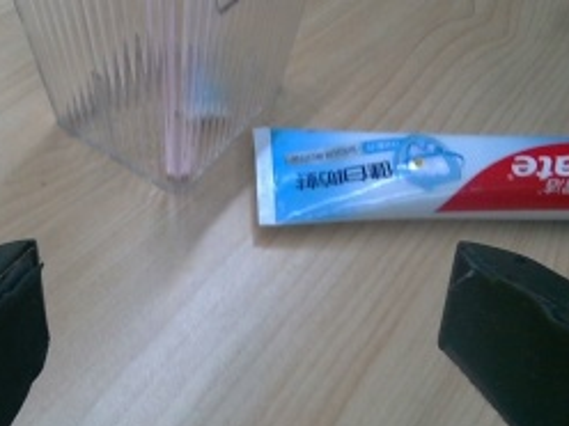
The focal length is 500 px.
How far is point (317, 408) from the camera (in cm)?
18.8
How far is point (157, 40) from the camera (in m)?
0.163
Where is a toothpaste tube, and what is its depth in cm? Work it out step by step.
Location: (336, 177)
Endpoints: (477, 136), (477, 216)
Size in the image = 216 - 136 = 80 px
True size ≈ 3.6 cm
Distance from the camera = focal length * true size / size in the image = 500 * 3.6 / 80 = 22.5 cm
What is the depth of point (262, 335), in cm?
20.2
